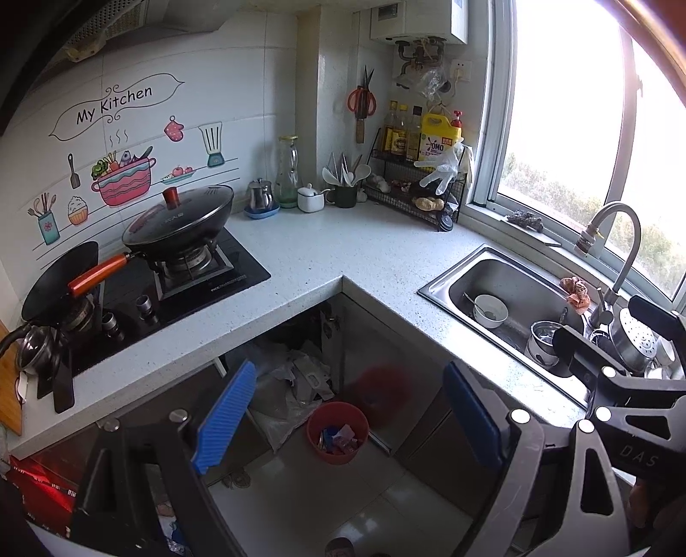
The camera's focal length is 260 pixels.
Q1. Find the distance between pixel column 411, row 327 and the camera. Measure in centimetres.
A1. Around 50.4 cm

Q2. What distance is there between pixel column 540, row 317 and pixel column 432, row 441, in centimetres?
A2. Around 51.5 cm

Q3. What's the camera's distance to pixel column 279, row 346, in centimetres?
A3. Around 83.8 cm

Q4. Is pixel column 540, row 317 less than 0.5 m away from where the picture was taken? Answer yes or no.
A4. No

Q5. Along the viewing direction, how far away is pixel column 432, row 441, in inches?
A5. Around 25.6 in

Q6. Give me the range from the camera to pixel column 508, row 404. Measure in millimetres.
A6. Around 376 mm

